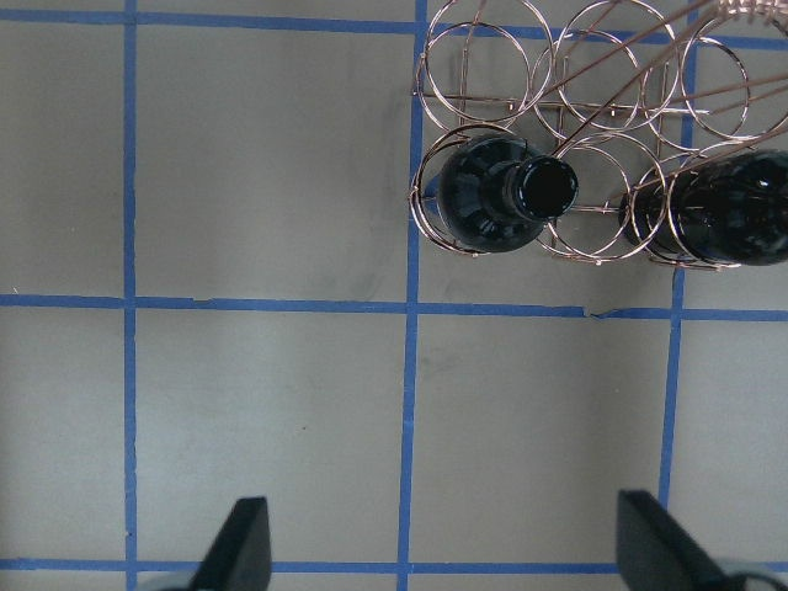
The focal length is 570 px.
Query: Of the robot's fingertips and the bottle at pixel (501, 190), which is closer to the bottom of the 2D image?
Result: The robot's fingertips
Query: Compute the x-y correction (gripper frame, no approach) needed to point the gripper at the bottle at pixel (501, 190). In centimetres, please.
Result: Right 3.8 centimeters; up 9.8 centimeters
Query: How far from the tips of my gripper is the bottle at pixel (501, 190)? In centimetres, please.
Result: Around 16.3 centimeters
